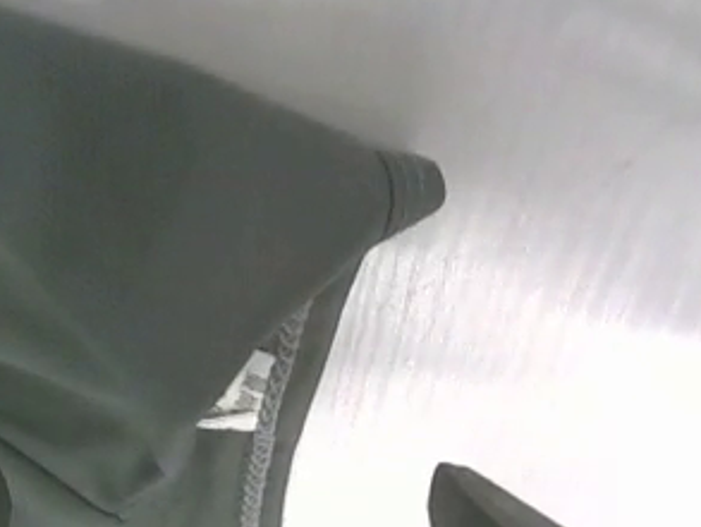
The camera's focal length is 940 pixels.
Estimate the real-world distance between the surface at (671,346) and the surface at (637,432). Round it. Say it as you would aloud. Two centimetres.
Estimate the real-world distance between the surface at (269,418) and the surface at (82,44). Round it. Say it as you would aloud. Eight centimetres.
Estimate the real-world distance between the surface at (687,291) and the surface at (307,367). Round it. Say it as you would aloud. Seven centimetres.
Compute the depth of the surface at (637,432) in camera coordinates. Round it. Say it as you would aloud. Twenty centimetres.
